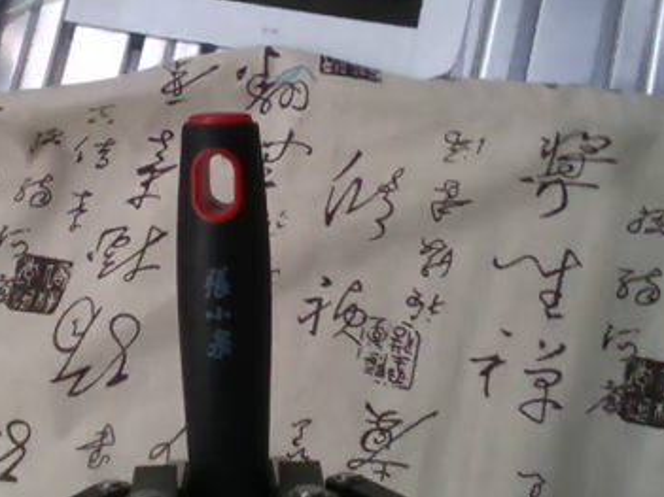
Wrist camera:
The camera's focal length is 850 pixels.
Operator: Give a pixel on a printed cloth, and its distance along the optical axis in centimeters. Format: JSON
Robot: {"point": [540, 342], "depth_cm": 42.1}
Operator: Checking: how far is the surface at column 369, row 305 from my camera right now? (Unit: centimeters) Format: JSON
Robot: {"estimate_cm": 42.4}
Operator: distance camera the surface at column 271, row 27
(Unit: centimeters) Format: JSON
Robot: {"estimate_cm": 45.0}
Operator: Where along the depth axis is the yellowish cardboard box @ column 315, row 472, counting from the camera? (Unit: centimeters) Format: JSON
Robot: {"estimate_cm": null}
